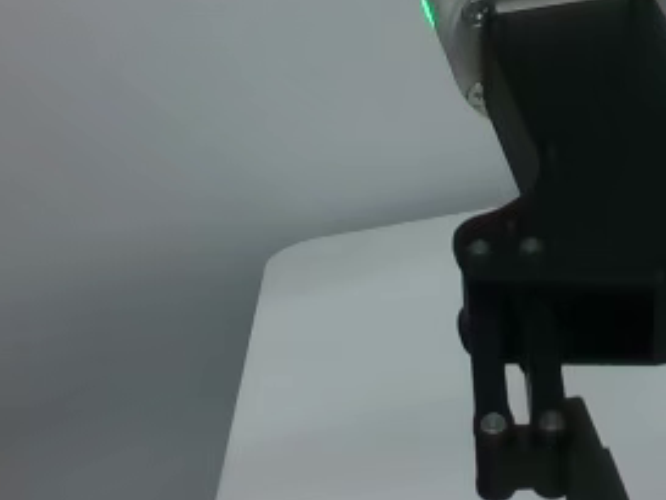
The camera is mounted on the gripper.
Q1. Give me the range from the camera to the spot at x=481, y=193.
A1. 83.5cm

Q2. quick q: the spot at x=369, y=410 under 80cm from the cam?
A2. yep

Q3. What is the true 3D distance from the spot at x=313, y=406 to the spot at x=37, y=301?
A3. 27.7cm

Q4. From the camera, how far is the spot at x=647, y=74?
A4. 33.8cm

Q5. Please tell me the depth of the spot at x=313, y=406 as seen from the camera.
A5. 65.2cm

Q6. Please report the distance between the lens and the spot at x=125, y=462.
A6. 92.0cm

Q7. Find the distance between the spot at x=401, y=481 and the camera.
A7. 57.9cm

